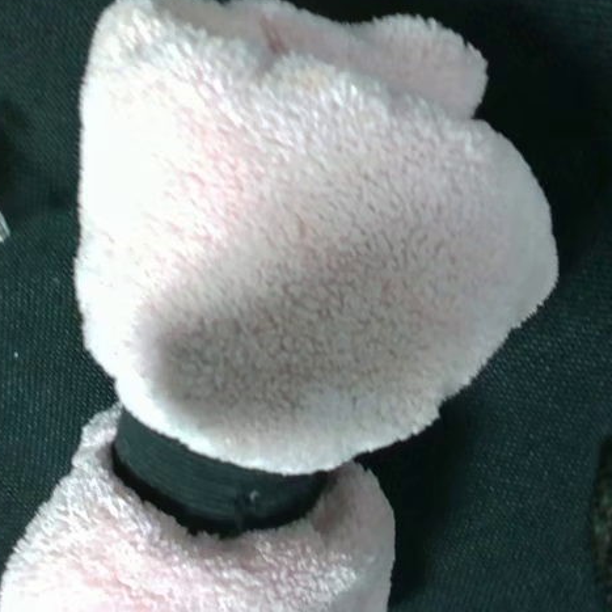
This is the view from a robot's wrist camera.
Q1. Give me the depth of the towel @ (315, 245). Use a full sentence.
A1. Along the camera's viewing axis, the towel @ (315, 245) is 13.8 cm out.

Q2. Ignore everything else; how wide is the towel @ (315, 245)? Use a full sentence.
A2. Width-wise, the towel @ (315, 245) comes in at 10.4 cm.

